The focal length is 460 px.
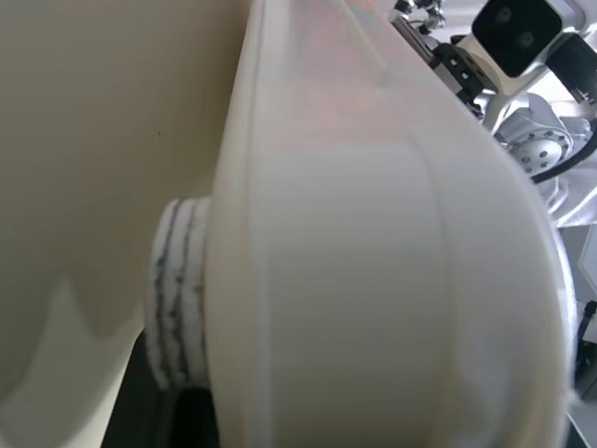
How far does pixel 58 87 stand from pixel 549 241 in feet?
0.27

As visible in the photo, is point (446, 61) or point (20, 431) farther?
point (446, 61)

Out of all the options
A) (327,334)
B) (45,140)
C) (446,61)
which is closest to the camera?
(327,334)

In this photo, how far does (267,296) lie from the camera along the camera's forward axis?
0.06m

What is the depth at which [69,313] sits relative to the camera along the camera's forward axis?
0.09 m

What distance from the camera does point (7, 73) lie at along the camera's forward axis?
6.7cm

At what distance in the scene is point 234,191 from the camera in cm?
6.4

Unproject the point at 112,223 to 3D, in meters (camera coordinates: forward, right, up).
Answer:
(0.098, -0.040, 0.000)

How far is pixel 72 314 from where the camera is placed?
0.09 m

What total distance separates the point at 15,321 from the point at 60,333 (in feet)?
0.04

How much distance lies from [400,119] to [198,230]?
37mm

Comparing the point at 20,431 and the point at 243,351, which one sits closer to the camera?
the point at 243,351

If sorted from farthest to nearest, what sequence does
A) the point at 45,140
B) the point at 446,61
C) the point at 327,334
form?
1. the point at 446,61
2. the point at 45,140
3. the point at 327,334

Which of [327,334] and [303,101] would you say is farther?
[303,101]

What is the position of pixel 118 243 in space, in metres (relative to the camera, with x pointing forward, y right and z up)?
(0.101, -0.040, -0.004)

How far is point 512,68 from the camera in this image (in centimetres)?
25.9

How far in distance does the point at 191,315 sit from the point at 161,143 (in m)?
0.07

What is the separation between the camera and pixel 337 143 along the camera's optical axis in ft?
0.22

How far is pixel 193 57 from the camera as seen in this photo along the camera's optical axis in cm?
13.7

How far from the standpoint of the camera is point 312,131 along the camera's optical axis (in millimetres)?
70

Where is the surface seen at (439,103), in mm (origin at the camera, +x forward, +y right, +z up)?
(81, 25, 21)

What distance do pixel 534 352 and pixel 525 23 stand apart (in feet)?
0.80

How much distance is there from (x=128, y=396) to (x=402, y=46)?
0.288 feet
